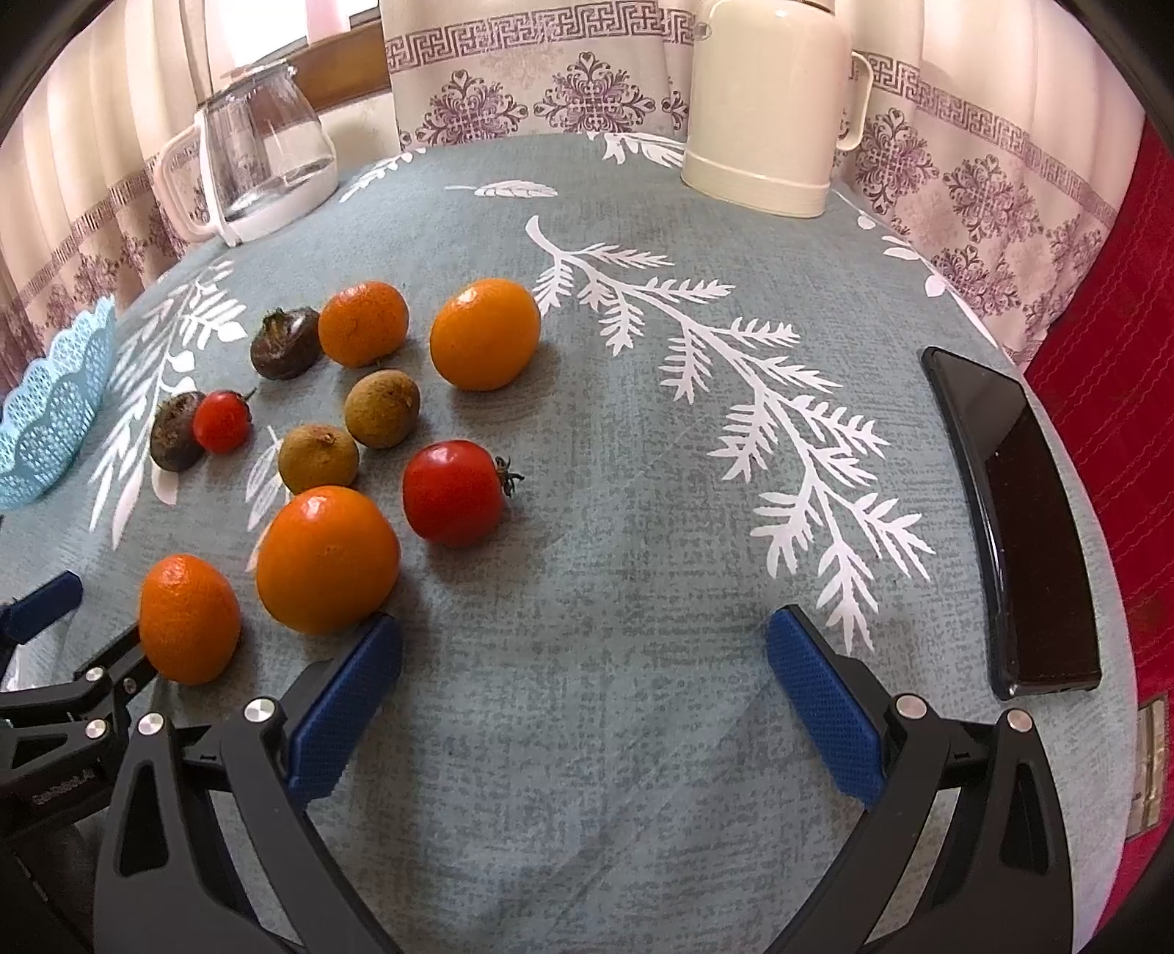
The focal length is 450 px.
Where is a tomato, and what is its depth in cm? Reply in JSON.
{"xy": [454, 488], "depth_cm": 11.2}
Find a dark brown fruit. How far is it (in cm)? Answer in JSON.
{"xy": [283, 349], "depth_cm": 16.5}
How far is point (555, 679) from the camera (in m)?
0.103
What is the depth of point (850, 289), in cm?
20.7
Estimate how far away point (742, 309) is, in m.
0.190
